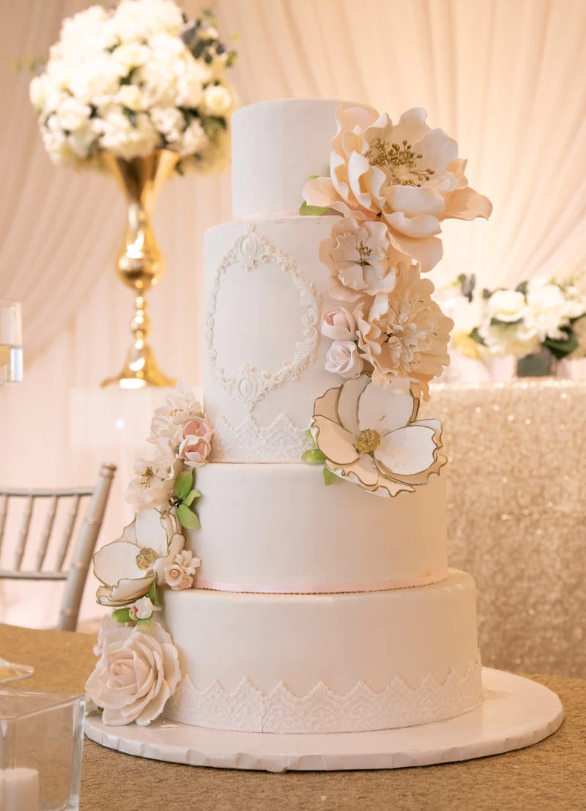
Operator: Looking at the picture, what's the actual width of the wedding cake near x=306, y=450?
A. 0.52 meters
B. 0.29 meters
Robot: B
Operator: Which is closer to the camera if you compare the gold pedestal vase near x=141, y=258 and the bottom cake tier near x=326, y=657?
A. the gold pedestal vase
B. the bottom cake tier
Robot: B
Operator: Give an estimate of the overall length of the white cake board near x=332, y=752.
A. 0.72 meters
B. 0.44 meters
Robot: B
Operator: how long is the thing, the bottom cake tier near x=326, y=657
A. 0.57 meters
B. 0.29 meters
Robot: B
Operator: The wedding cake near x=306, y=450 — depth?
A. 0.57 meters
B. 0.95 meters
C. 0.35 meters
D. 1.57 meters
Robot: D
